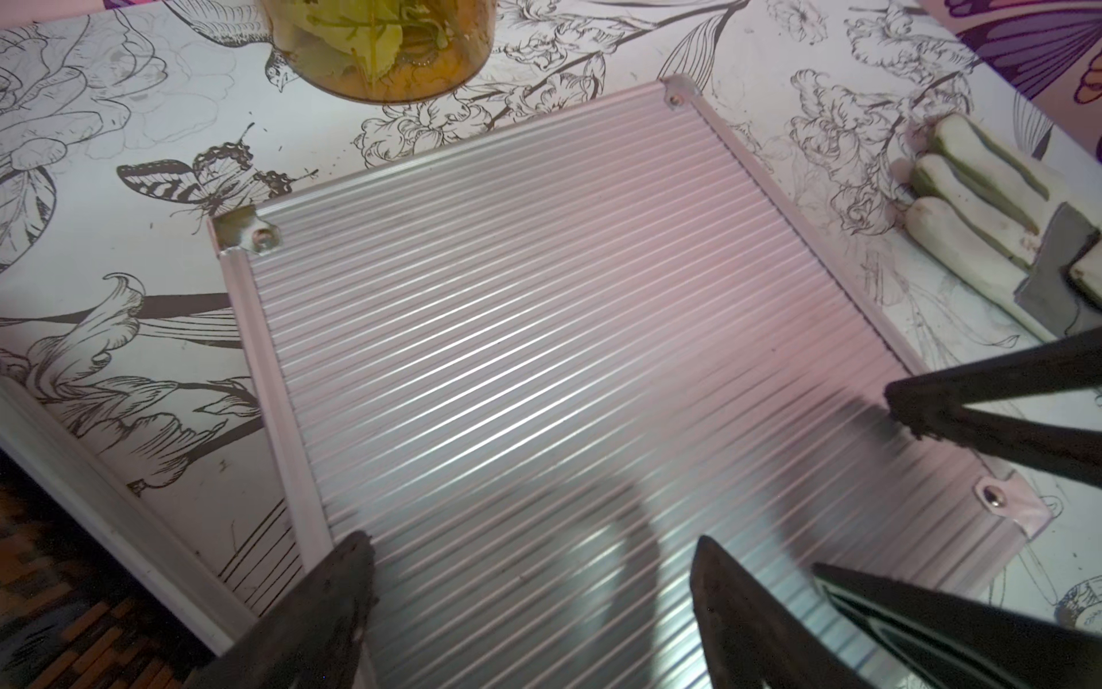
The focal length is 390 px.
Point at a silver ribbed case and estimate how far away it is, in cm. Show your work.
Position in the image: (575, 360)
Endpoints: (295, 528), (904, 340)
Span in the image = sqrt((904 - 295)^2 + (528 - 340)^2) = 637 px
True span ≈ 21.1 cm
Depth = focal length * true span / span in the image = 390 * 21.1 / 637 = 12.9 cm
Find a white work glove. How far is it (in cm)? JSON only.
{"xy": [970, 225], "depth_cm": 24.8}
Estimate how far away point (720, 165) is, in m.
0.168
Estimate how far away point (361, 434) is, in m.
0.113
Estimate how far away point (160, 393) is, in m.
0.157
